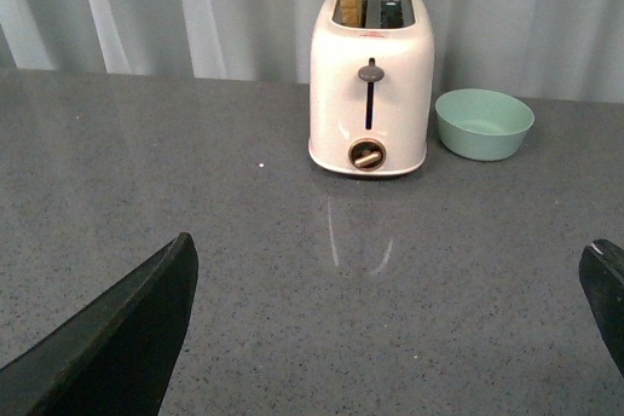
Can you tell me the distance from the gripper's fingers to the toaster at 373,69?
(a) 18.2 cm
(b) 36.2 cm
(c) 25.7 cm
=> b
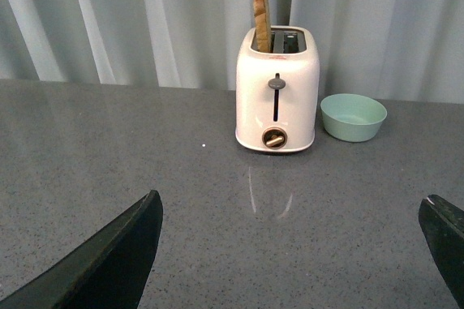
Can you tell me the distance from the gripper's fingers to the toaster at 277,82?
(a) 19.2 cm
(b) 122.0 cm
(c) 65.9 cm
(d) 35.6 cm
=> d
